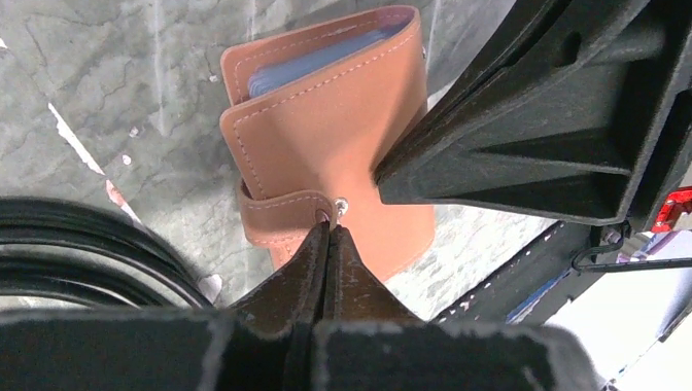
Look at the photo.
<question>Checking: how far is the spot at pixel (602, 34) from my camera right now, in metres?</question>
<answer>About 0.099 m.</answer>
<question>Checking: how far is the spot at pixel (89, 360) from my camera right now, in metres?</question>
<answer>About 0.032 m.</answer>
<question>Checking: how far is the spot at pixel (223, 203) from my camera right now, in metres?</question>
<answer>About 0.162 m.</answer>
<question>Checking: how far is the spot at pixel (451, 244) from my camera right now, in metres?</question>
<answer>About 0.259 m.</answer>
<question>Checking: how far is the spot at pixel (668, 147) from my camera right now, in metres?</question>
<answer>About 0.117 m.</answer>
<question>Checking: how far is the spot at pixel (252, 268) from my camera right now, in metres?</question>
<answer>About 0.185 m.</answer>
